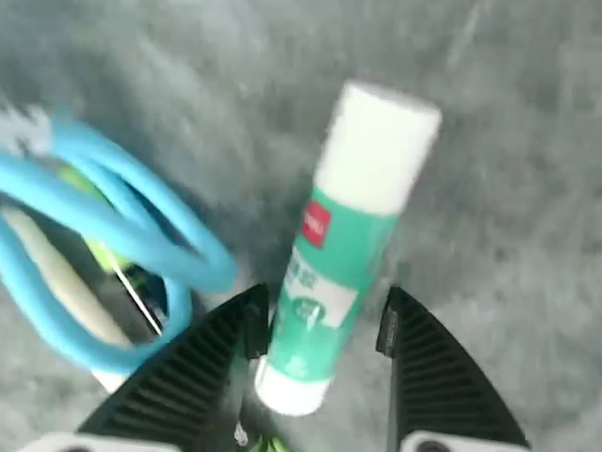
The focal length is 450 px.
Does the green-and-white glue stick at (349, 240) fall at a range of less than 2 inches from the camera? Return a boolean.
False
ok so the point at (592, 171) and the point at (576, 447), which one is further away from the camera in this shot
point at (576, 447)
What's the camera's distance to the point at (454, 137)? (in inches)
4
Is the distance from the camera to the point at (112, 320) smaller than the distance from the camera to the point at (24, 31)? Return a boolean.
False
